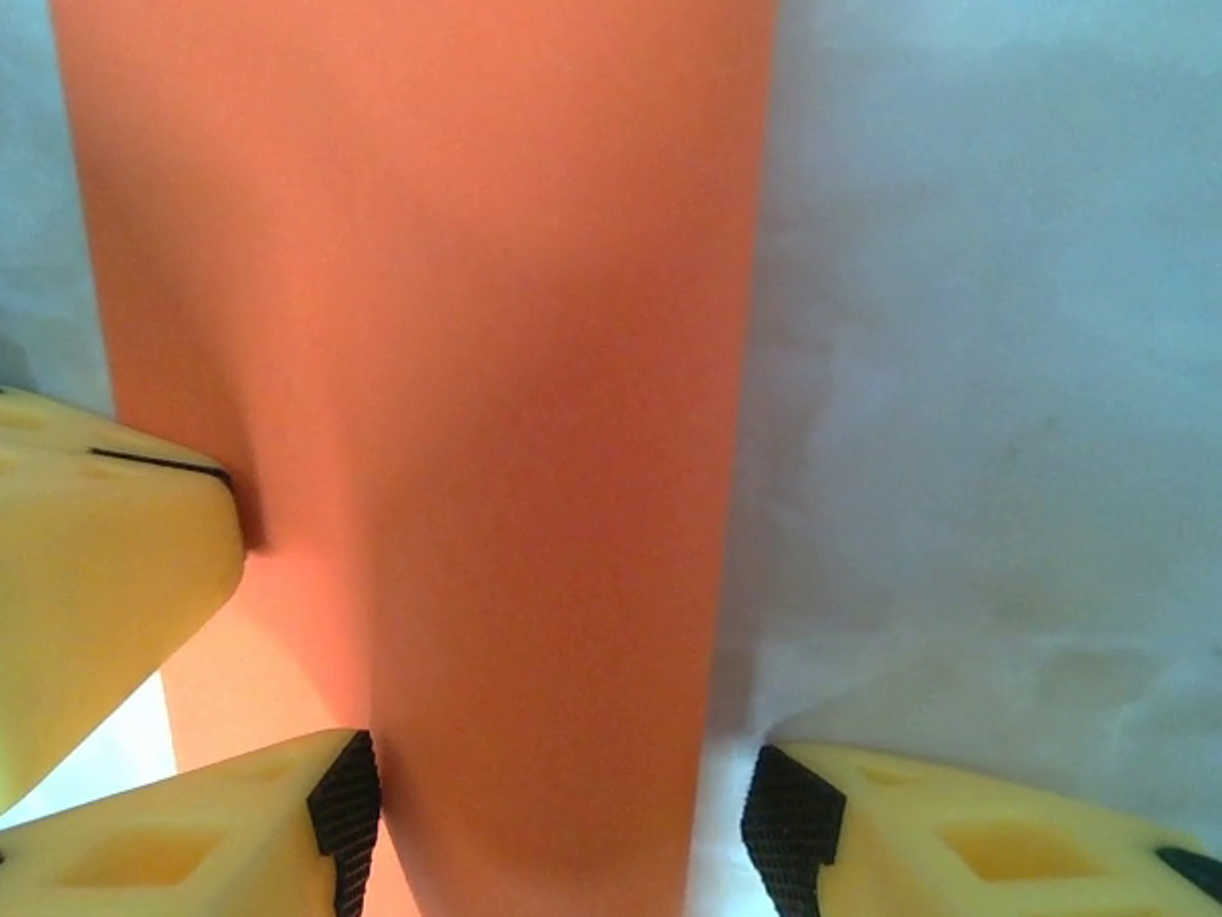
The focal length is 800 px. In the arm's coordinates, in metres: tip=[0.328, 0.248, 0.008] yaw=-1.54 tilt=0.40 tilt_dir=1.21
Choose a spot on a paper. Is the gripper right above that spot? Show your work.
Paper: at (475, 378)
Where the gripper would land: (587, 755)
Gap right in the image ≈ -0.012 m
Gap up in the image ≈ 0.045 m
Image right, in the arm's axes = (cos(yaw), sin(yaw)) = (cos(-1.54), sin(-1.54)) = (0.031, -1.000)
Image up, in the arm's axes = (-sin(yaw), cos(yaw)) = (1.000, 0.031)
Move = gap right × image right + gap up × image up = -0.012 × (0.031, -1.000) + 0.045 × (1.000, 0.031) = (0.045, 0.013) m
Target = tip + move = (0.328, 0.248) + (0.045, 0.013) = (0.373, 0.261) m
Length of the move = √(0.045² + 0.013²) = 0.047 m
Lined up (within 0.02 m)? 0.047 ≥ 0.02, so no
